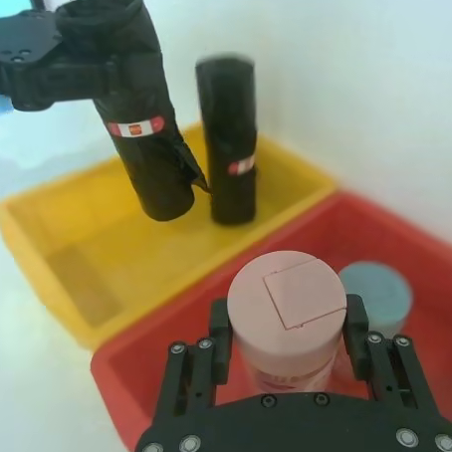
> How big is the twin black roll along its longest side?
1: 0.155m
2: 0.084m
1: 0.155m
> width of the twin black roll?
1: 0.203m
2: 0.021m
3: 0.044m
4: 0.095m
3: 0.044m
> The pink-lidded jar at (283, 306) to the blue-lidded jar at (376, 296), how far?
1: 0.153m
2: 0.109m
2: 0.109m
